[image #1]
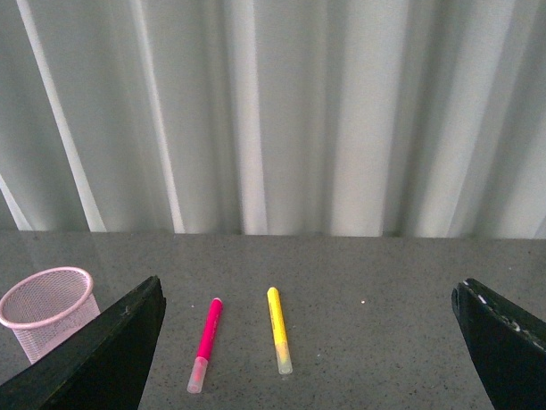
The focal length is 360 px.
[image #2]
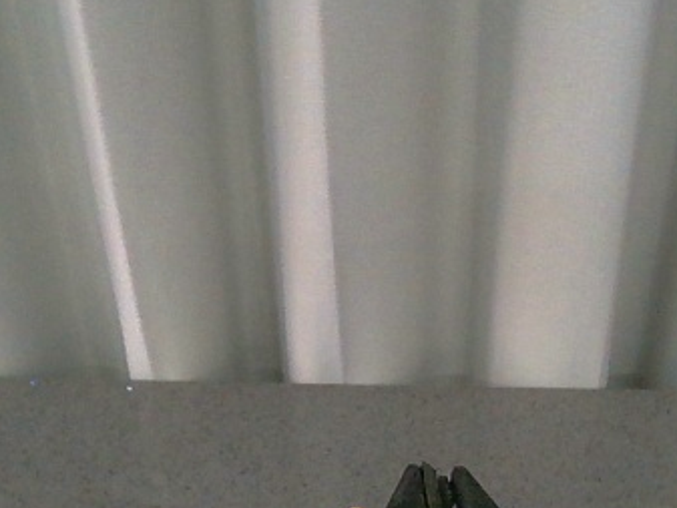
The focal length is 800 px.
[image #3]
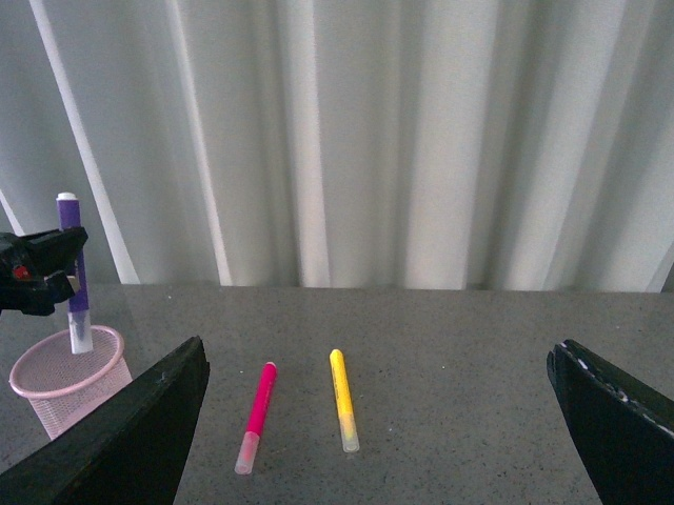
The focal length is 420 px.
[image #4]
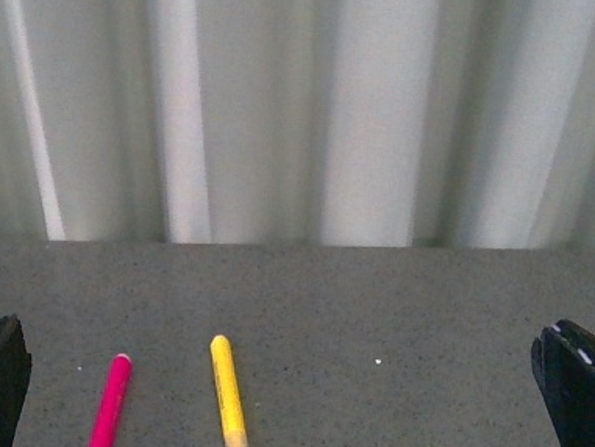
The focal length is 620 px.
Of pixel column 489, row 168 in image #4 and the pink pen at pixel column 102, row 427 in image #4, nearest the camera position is the pink pen at pixel column 102, row 427 in image #4.
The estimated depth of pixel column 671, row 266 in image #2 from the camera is 61.9cm.
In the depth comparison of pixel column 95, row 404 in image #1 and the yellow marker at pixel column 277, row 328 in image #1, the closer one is pixel column 95, row 404 in image #1.
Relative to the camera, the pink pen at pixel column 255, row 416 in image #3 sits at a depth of 42.6cm.
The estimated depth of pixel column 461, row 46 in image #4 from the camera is 59.4cm.
